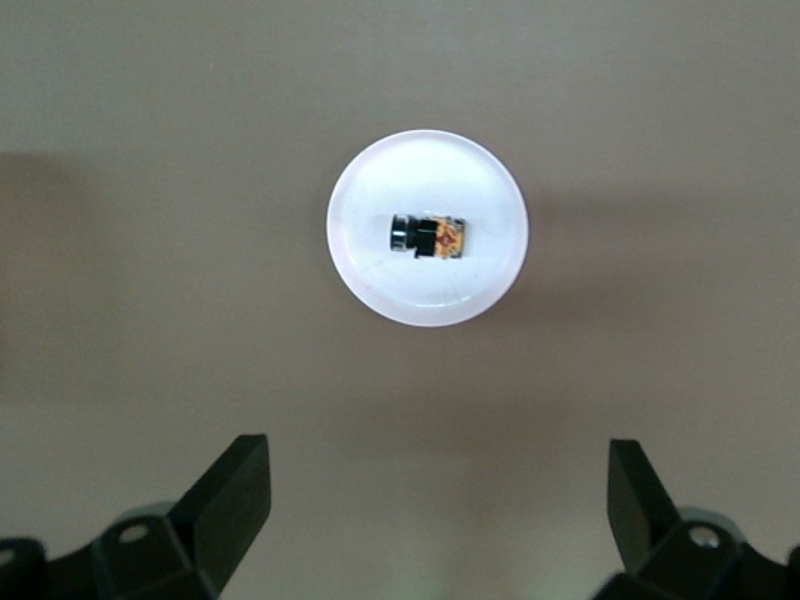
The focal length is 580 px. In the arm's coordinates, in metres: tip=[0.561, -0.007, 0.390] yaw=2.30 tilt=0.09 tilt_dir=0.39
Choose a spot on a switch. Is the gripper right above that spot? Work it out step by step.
Switch: at (426, 235)
Where the gripper would land: (478, 225)
Gap right in the image ≈ -0.046 m
Gap up in the image ≈ -0.005 m
Image right, in the arm's axes = (cos(yaw), sin(yaw)) = (cos(2.30), sin(2.30)) = (-0.666, 0.746)
Image up, in the arm's axes = (-sin(yaw), cos(yaw)) = (-0.746, -0.666)
Move = gap right × image right + gap up × image up = -0.046 × (-0.666, 0.746) + (-0.005) × (-0.746, -0.666) = (0.034, -0.031) m
Goal = tip + move = (0.561, -0.007) + (0.034, -0.031) = (0.595, -0.038) m
Length of the move = √(0.034² + (-0.031)²) = 0.046 m
Lined up (within 0.02 m)? 0.046 ≥ 0.02, so no
